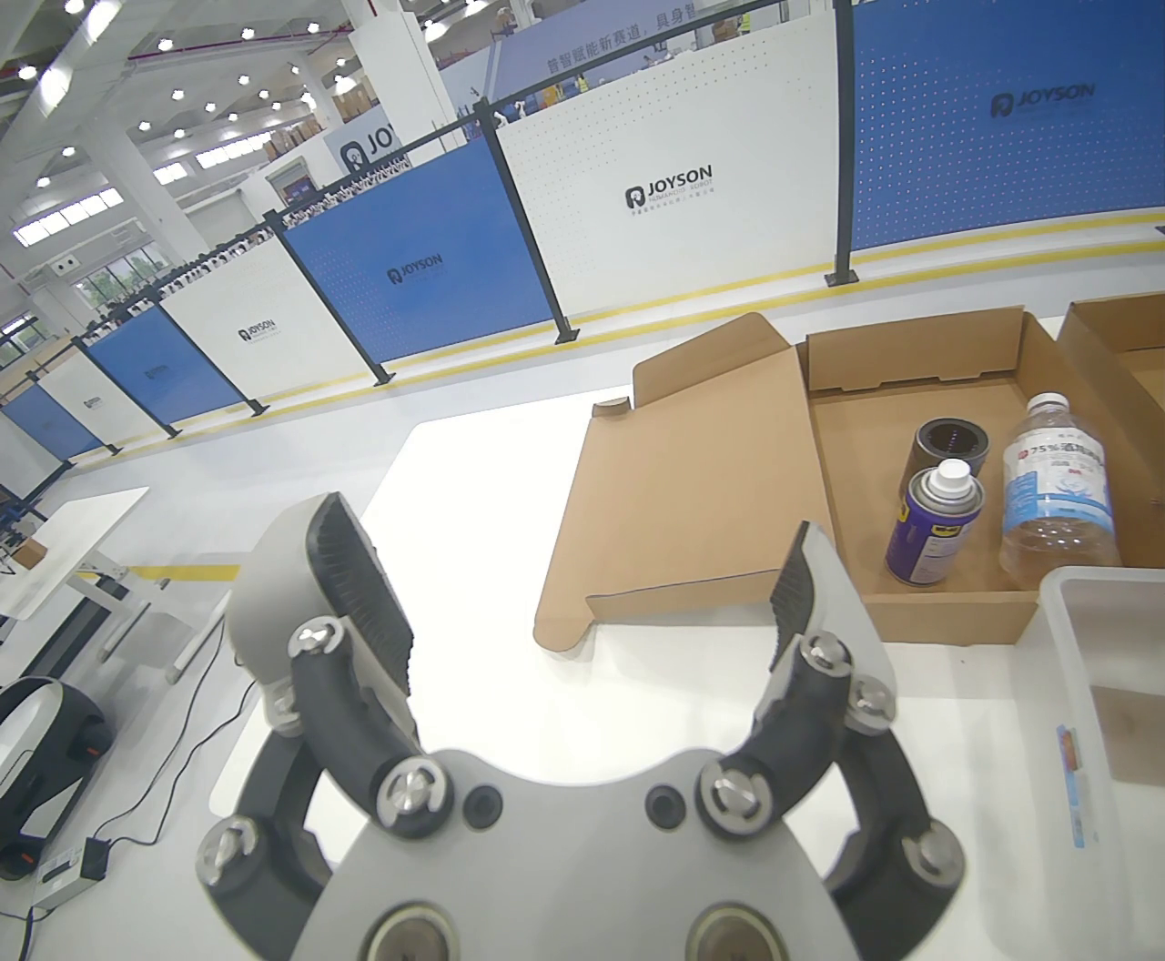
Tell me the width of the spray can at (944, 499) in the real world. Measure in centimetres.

4.5

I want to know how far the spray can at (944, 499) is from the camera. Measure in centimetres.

27.2

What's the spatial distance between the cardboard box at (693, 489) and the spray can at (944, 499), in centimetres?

19.7

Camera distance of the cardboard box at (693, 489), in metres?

0.426

